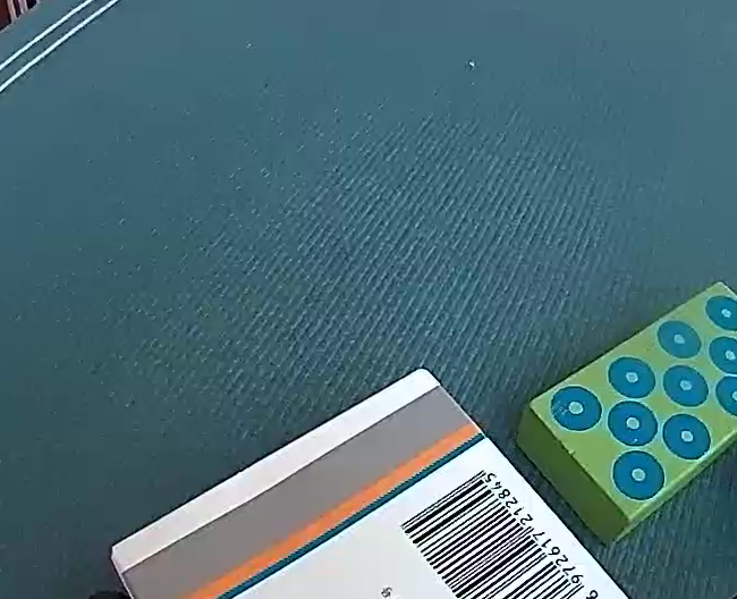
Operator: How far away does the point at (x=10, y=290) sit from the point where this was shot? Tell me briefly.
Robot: The depth of the point at (x=10, y=290) is 16.7 cm.
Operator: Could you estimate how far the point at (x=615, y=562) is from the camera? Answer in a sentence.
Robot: In camera coordinates, the point at (x=615, y=562) has a depth of 11.8 cm.
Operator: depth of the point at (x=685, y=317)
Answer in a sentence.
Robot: The point at (x=685, y=317) has a depth from the camera of 13.7 cm.
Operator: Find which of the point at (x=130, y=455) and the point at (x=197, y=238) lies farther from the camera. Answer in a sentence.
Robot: Of the point at (x=130, y=455) and the point at (x=197, y=238), the one farther from the camera is the point at (x=197, y=238).
